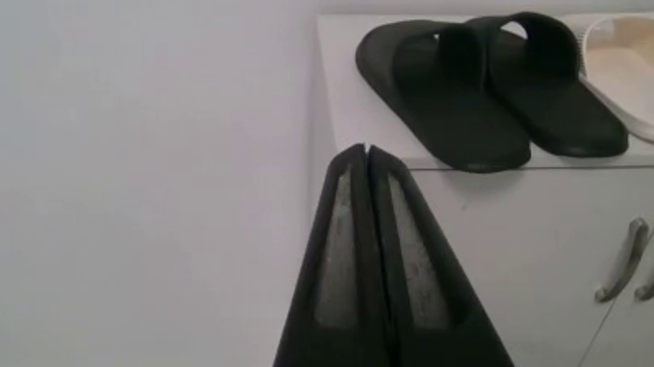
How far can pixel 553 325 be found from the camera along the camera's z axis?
404 millimetres

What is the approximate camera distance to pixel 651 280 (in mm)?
378

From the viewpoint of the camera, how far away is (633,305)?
0.399m

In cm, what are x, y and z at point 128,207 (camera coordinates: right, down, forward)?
(-21.8, 2.6, 58.3)

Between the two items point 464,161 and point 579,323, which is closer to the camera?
point 464,161

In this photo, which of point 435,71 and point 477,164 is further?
point 435,71

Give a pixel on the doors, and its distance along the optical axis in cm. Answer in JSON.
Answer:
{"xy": [622, 279], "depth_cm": 37.0}

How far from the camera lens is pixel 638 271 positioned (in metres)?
0.375

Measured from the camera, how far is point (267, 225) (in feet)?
2.016

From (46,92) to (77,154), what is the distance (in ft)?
0.231

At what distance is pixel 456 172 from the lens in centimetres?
30.1

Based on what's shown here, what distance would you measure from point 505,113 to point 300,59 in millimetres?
237

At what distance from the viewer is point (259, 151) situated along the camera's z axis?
556 mm

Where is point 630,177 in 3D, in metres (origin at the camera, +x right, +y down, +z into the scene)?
(0.183, -0.003, 0.322)

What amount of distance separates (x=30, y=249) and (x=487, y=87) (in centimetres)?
53.1

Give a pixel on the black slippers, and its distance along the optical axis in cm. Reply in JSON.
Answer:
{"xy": [489, 82], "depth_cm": 35.2}

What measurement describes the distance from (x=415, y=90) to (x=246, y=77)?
22.7cm

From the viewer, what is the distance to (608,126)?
314mm
